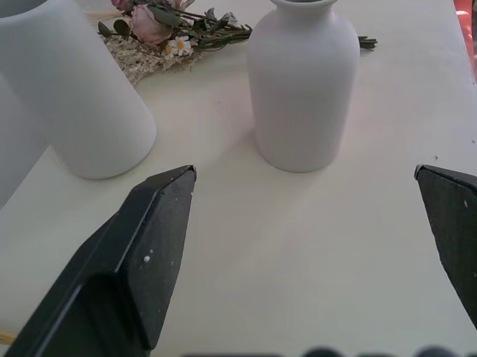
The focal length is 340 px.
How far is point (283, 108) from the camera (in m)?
0.218
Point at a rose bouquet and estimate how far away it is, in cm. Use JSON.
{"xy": [166, 25], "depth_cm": 32.1}
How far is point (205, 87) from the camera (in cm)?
34.1
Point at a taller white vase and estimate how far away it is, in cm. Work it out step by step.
Pixel: (68, 76)
Opposite edges: (24, 103), (107, 47)
Size in the image = √((107 − 24)² + (103 − 47)²) = 100 px
Actual size ≈ 6.4 cm
Distance from the camera = focal length × actual size ÷ size in the image = 340 × 6.4 ÷ 100 = 21.8 cm
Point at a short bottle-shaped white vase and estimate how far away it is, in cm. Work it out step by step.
Pixel: (303, 76)
Opposite edges: (247, 60), (357, 60)
Size in the image = 357 − 247 = 110 px
Actual size ≈ 6.9 cm
Distance from the camera = focal length × actual size ÷ size in the image = 340 × 6.9 ÷ 110 = 21.3 cm
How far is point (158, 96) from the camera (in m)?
0.337
